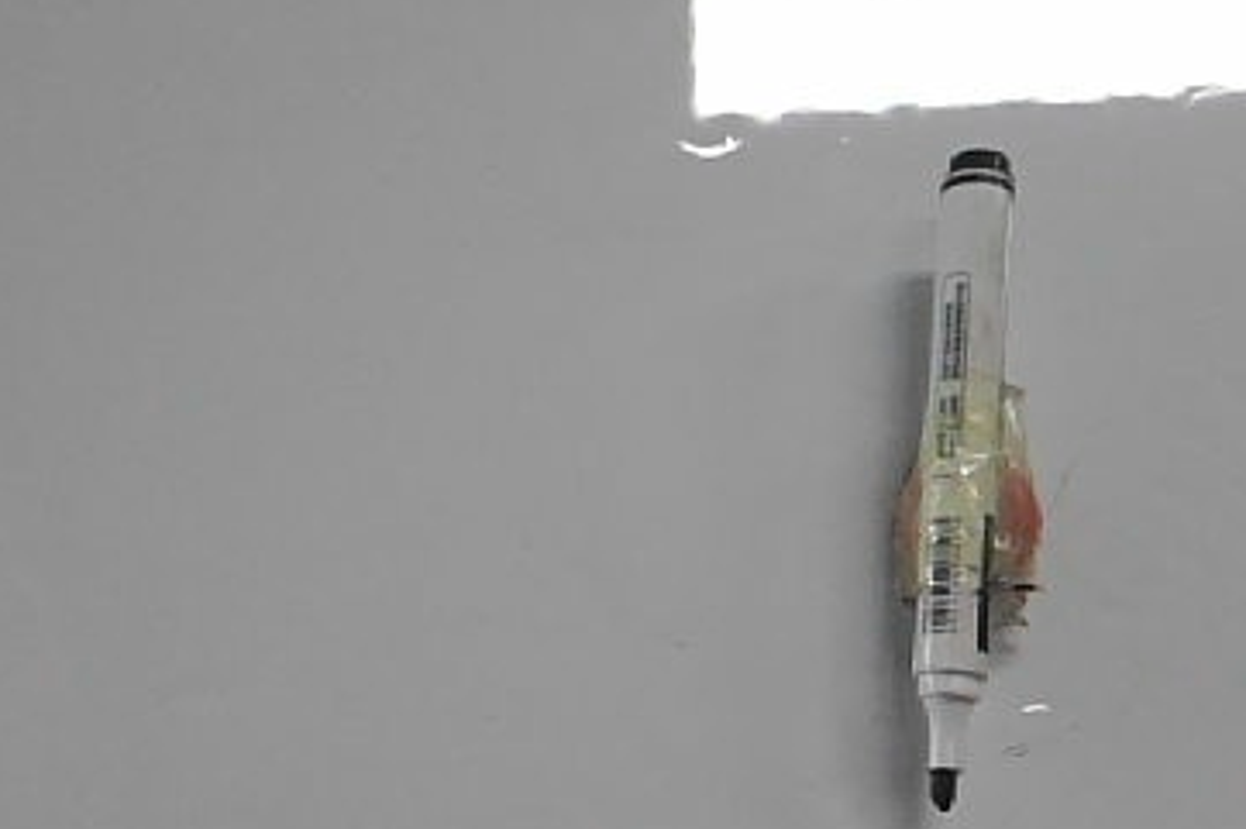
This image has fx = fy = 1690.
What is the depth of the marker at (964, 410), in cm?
34.6
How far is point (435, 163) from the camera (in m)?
0.369
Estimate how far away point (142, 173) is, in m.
0.363
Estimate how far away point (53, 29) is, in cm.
37.1
